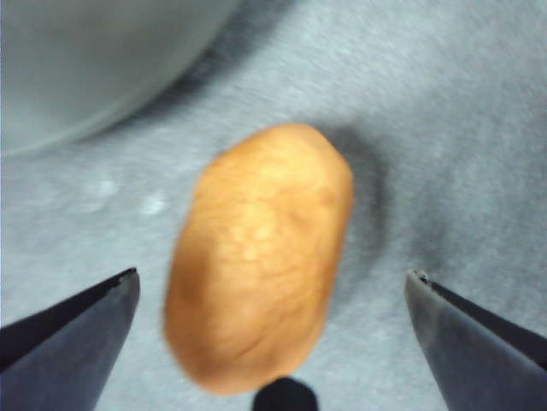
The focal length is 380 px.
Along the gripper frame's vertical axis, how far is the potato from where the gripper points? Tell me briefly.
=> It's 20mm up.
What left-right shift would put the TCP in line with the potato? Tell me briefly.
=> Roughly 5mm left for the potato.
